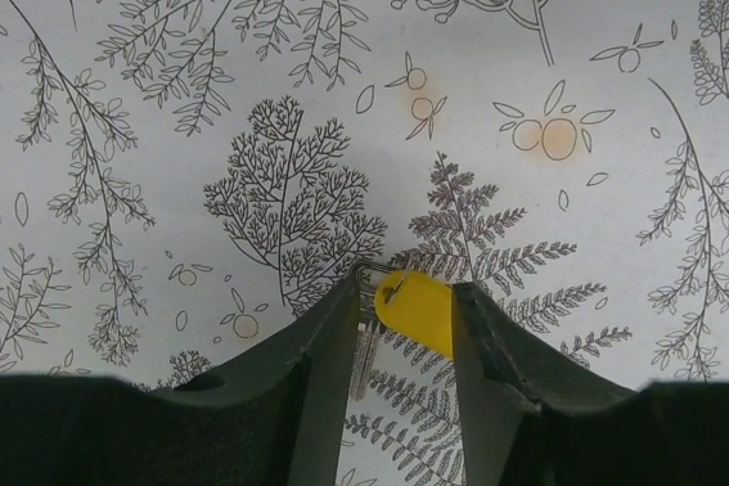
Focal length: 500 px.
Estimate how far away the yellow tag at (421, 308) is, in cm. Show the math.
Actual size ≈ 2.1 cm
Edges: (407, 336), (436, 280)
Apparent size = sqrt((436 - 407)^2 + (336 - 280)^2) = 63 px
Distance from the camera = focal length * actual size / apparent size = 500 * 2.1 / 63 = 16.7 cm
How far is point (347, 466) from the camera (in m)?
0.187
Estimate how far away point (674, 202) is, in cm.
15.9
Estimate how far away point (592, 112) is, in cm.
15.2
